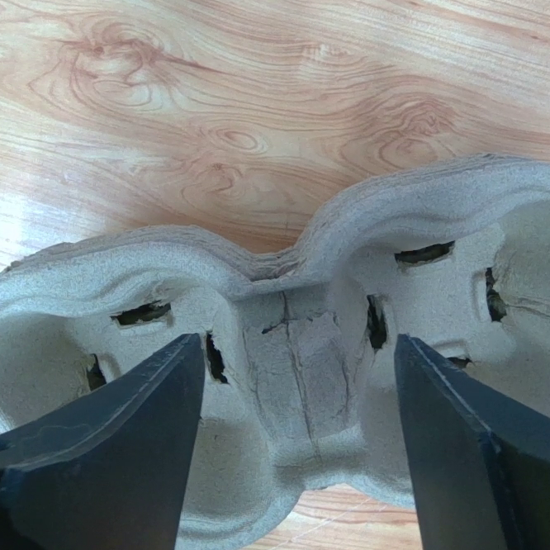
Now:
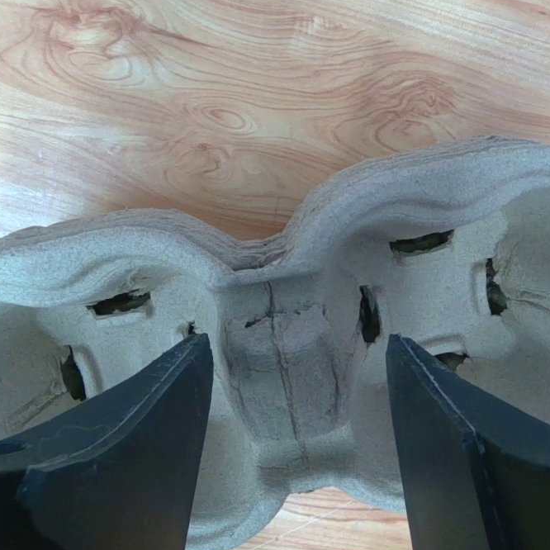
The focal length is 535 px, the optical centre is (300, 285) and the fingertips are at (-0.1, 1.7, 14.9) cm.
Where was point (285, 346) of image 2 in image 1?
[299, 351]
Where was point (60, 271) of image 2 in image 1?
[93, 283]
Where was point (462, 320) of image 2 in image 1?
[465, 327]
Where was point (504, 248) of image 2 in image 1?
[502, 257]
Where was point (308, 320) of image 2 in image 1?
[320, 326]
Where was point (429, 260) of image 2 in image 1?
[432, 270]
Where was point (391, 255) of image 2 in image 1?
[396, 266]
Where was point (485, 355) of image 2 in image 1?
[486, 359]
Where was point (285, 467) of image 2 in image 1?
[299, 465]
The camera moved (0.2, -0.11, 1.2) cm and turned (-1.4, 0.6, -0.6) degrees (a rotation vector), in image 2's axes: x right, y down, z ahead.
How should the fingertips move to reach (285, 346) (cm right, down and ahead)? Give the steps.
In image 1: (299, 351)
Lens distortion: small
With the camera's turn undone = (299, 351) rotated by (1.4, -0.6, 0.6) degrees = (293, 338)
Shift in x = 293 - 285 = 8 px, too small to triangulate
Depth by eye ≈ 13.9 cm
Right of the camera = (x - centre x) · depth / focal length = (285 - 300) · 13.9 / 535 = -0.4 cm
Down from the camera = (y - centre y) · depth / focal length = (346 - 285) · 13.9 / 535 = 1.6 cm
Offset = (right, down, depth) - fingertips = (-0.4, 1.6, 13.9) - (-0.1, 1.7, 14.9) = (-0.3, -0.1, -1.0) cm
Between the fingers? yes
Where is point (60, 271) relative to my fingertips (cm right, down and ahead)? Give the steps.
In image 1: (93, 283)
Lens distortion: small
With the camera's turn undone = (93, 283) rotated by (1.4, -0.6, 0.6) degrees = (87, 268)
Shift in x = 87 - 60 = 27 px
Pixels from centre = 87 - 300 = -213 px
Depth = (focal length · move right - pixels from centre · move ahead) / shift = (535 · 0.2 - (-213) · 1.2) / 27 = (107 - (-255.6)) / 27 = 362.6 / 27 = 13.4 cm
Right of the camera = (x - centre x) · depth / focal length = (60 - 300) · 13.4 / 535 = -6.0 cm
Down from the camera = (y - centre y) · depth / focal length = (271 - 285) · 13.4 / 535 = -0.4 cm
Offset = (right, down, depth) - fingertips = (-6.0, -0.4, 13.4) - (-0.1, 1.7, 14.9) = (-5.9, -2.1, -1.5) cm
Between the fingers? no
